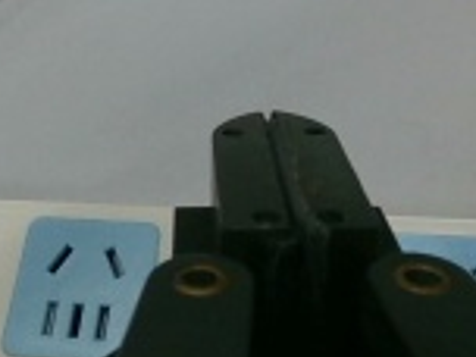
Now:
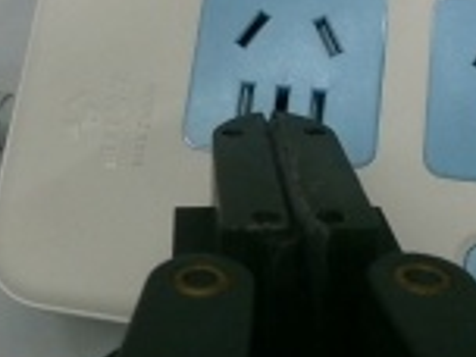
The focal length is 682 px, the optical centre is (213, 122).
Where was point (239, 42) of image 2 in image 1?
[50, 269]
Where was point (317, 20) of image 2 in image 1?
[108, 250]
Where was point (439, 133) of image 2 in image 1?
hidden
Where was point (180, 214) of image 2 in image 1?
on the gripper
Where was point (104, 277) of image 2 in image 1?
out of view
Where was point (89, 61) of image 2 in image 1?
out of view
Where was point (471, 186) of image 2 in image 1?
out of view
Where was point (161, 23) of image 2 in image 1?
out of view
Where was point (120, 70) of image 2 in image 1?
out of view
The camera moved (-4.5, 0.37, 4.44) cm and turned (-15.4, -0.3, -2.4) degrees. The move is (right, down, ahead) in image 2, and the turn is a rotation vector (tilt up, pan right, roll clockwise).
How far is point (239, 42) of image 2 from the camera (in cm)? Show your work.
Match in image 1: (50, 269)
Lens distortion: small
With the camera's turn undone = (50, 269) rotated by (15.4, 0.3, 2.4) degrees = (55, 77)
Shift in x = 55 - 239 = -184 px
Pixels from centre = 55 - 213 = -158 px
Depth = (focal length * move right - pixels from centre * move ahead) / shift = (682 * (-4.5) - (-158) * 4.44) / (-184) = (-3069 - (-701.52)) / (-184) = -2367.48 / (-184) = 12.9 cm
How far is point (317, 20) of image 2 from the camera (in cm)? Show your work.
Match in image 1: (108, 250)
Lens distortion: small
With the camera's turn undone = (108, 250) rotated by (15.4, 0.3, 2.4) degrees = (112, 61)
Shift in x = 112 - 317 = -205 px
Pixels from centre = 112 - 213 = -101 px
Depth = (focal length * move right - pixels from centre * move ahead) / shift = (682 * (-4.5) - (-101) * 4.44) / (-205) = (-3069 - (-448.44)) / (-205) = -2620.56 / (-205) = 12.8 cm
